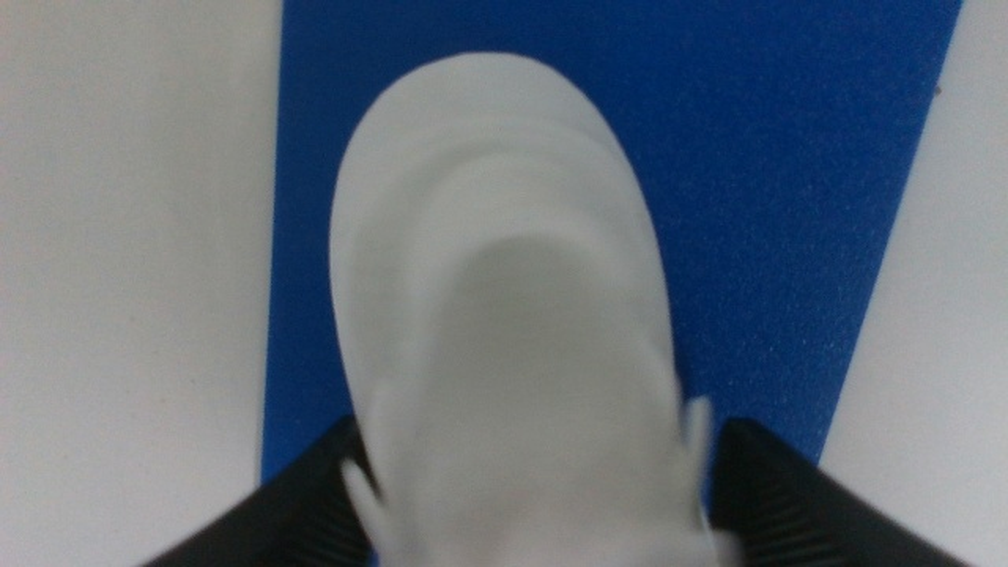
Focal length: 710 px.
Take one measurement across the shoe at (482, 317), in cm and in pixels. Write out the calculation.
Actual size: about 6.4 cm
Edges: (337, 326), (668, 306)
Size in pixels = sqrt((668 - 337)^2 + (326 - 306)^2) = 332 px
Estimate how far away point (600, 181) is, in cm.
13.2
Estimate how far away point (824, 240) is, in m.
0.14
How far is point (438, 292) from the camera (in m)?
0.13
